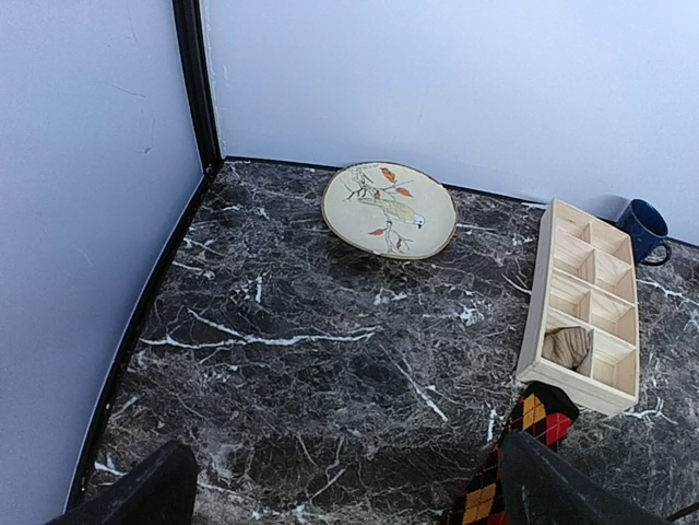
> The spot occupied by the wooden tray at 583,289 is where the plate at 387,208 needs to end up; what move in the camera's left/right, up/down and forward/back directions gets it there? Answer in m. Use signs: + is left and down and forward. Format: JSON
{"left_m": -0.271, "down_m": 0.118, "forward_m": -0.102}
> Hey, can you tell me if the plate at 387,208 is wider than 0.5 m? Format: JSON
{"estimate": false}
